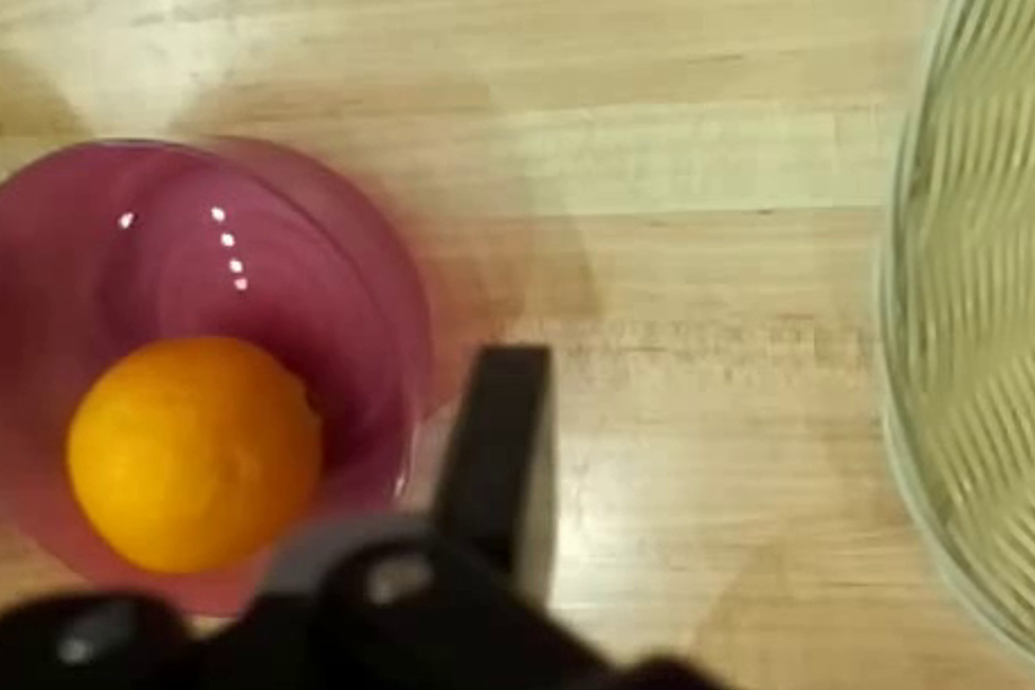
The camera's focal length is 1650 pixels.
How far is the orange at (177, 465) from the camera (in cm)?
35.6
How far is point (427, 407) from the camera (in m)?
0.41
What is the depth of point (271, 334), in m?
0.42
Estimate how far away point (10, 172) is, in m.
0.43
